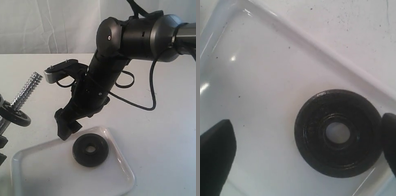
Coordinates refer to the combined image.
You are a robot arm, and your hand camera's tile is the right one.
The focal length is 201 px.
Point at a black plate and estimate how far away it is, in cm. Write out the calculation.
Position in the image: (338, 132)
Edge pixels: (338, 89), (338, 177)
Size in the image = 177 − 89 = 88 px
True size ≈ 8.6 cm
Distance = focal length × true size / size in the image = 201 × 8.6 / 88 = 19.6 cm
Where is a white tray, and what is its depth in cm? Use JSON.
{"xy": [254, 77], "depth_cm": 22.9}
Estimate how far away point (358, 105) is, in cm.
19.6
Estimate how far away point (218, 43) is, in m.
0.237
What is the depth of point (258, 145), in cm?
23.0
